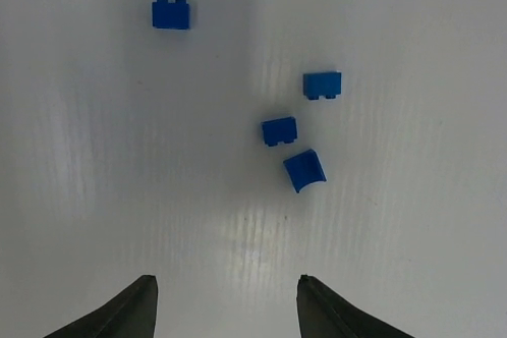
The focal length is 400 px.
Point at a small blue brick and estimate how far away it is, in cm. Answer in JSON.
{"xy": [168, 14], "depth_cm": 17.1}
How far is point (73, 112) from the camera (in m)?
0.189
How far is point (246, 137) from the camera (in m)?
0.195
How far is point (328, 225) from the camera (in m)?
0.213
